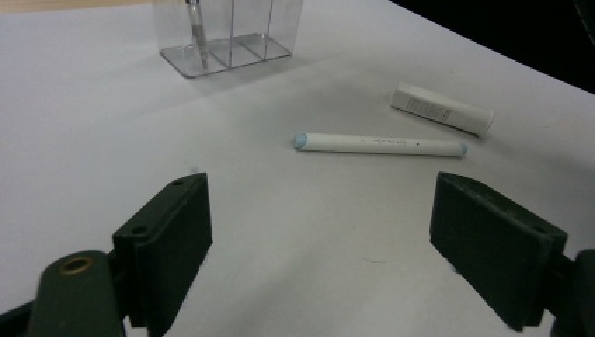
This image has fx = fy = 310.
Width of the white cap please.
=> 2.3 cm.
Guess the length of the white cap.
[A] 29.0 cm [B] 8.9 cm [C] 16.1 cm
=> [B] 8.9 cm
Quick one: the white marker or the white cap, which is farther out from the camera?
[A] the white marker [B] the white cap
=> [B] the white cap
